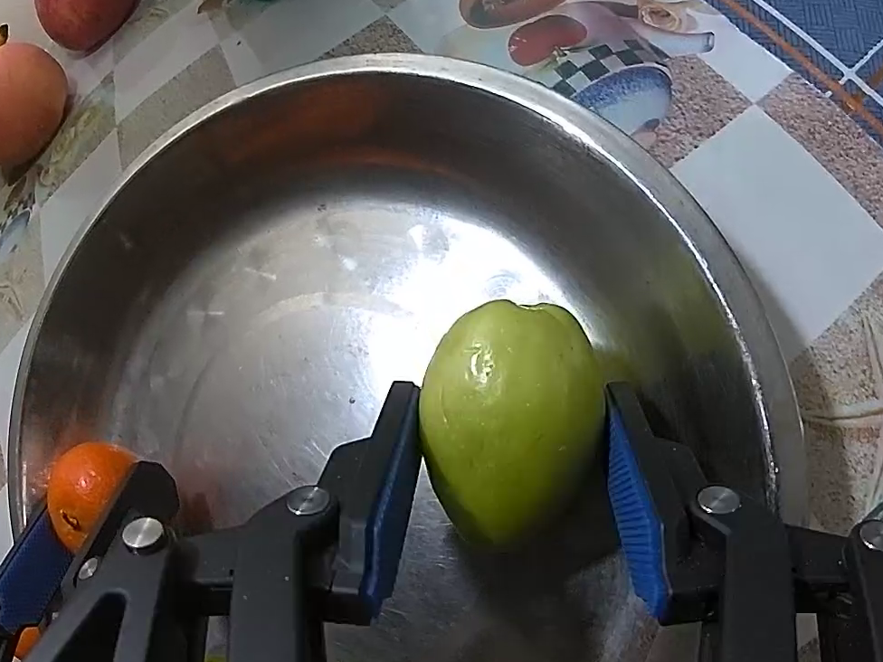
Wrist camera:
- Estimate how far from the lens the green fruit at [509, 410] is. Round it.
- Somewhere near 10 cm.
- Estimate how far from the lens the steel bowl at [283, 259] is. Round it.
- Somewhere near 17 cm.
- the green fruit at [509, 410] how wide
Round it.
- Just about 4 cm.
